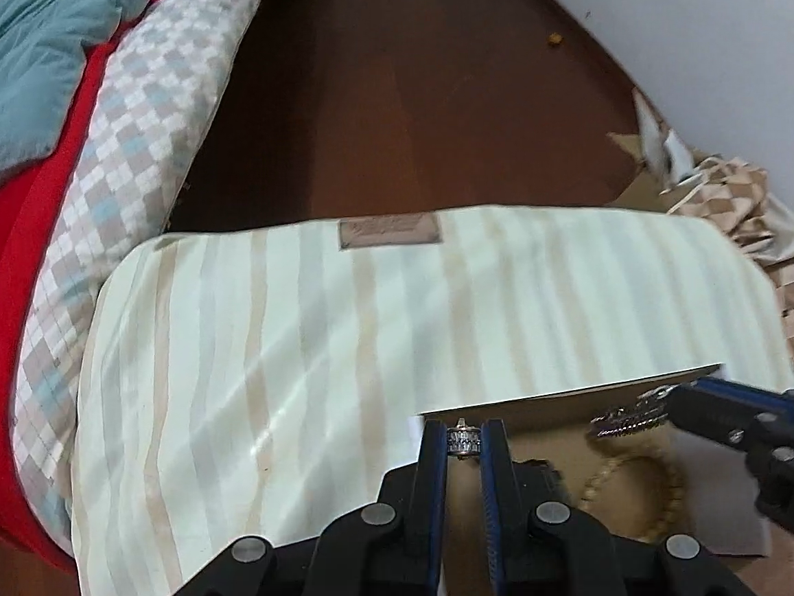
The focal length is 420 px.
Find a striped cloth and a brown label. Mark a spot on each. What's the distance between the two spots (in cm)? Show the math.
Striped cloth: pixel (294, 355), depth ≈ 25.2 cm
Brown label: pixel (367, 231), depth ≈ 29.9 cm
Gap across the image ≈ 9.5 cm
Depth gap = 29.9 − 25.2 = 4.7 cm
Straight-line distance = √(gap across the image² + depth gap²) = √(9.5² + 4.7²) = 10.6 cm
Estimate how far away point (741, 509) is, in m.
0.186
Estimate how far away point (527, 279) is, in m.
0.297
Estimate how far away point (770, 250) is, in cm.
60.2
